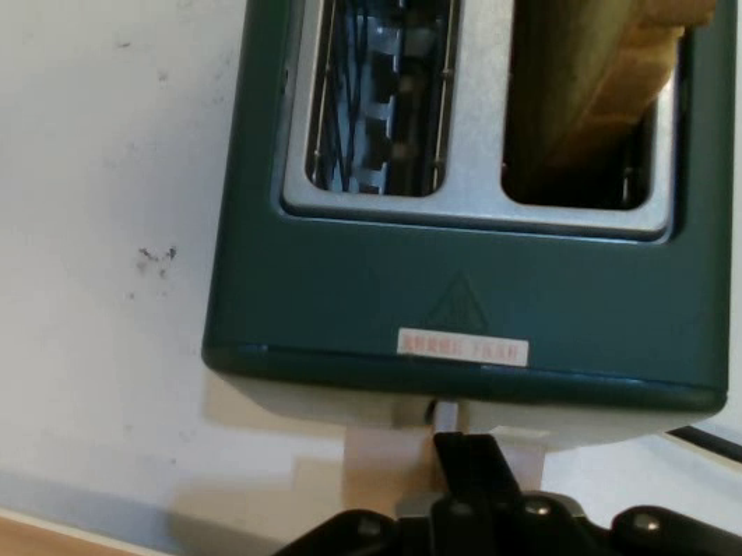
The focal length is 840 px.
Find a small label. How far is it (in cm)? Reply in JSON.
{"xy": [417, 342], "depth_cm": 20.2}
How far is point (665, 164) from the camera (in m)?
0.206
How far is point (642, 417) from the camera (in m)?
0.209
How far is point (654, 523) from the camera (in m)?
0.136
